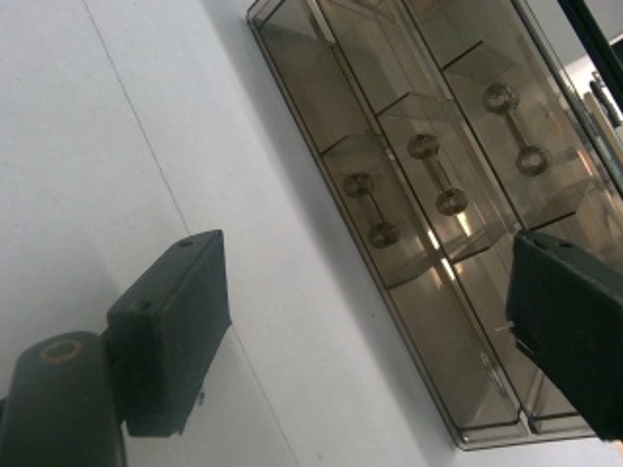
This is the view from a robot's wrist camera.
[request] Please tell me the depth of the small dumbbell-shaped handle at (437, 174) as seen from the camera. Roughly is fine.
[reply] 170 millimetres
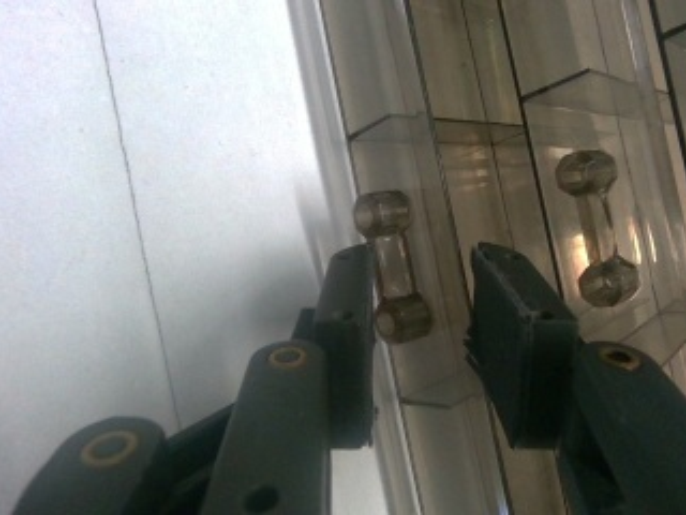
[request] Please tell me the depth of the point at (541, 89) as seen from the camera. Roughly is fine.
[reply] 97 millimetres
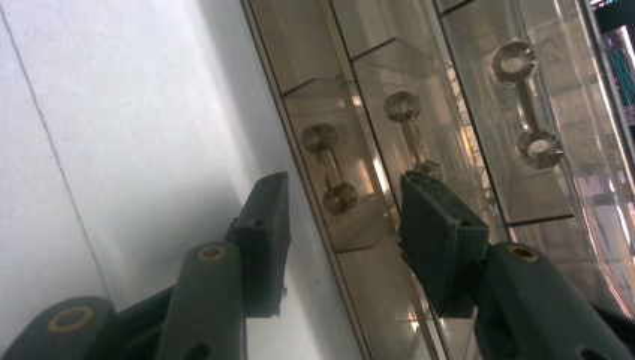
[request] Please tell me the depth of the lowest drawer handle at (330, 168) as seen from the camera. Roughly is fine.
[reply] 132 millimetres
